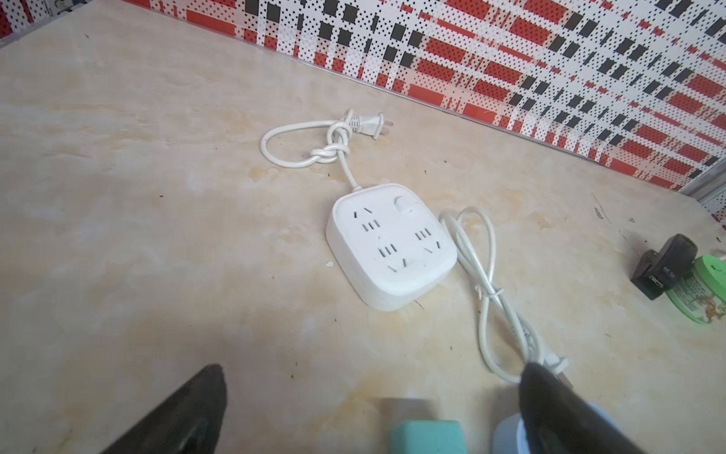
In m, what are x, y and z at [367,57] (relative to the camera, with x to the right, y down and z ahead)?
(0.009, -0.268, 0.496)

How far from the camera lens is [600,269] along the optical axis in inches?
14.58

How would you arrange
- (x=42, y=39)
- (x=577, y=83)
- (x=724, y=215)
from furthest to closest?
(x=724, y=215) > (x=577, y=83) > (x=42, y=39)

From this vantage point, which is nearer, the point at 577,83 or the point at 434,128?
the point at 434,128

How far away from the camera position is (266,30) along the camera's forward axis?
1.512 ft

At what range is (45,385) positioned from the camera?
16.3 centimetres

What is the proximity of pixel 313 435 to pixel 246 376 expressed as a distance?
5.2 centimetres

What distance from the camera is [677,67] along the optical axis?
495mm

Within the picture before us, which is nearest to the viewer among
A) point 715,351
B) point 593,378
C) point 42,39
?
point 593,378

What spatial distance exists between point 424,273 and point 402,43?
396 millimetres

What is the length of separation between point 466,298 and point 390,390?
11.0cm

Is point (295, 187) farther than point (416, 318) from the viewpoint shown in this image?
Yes

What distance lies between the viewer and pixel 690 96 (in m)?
0.530

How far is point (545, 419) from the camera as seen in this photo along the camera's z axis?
0.265ft

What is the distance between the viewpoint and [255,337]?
0.206 meters

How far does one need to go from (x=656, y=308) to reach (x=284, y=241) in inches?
17.39

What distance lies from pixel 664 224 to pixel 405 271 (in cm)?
55.9

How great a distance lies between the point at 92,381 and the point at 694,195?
1043 millimetres

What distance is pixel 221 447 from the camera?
0.555ft

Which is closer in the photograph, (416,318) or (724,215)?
(416,318)

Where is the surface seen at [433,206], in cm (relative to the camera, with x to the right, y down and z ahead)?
(8.1, -2.3, 34.2)

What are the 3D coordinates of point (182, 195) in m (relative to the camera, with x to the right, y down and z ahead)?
(-0.147, -0.024, 0.250)

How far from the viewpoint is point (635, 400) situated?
27.0 cm
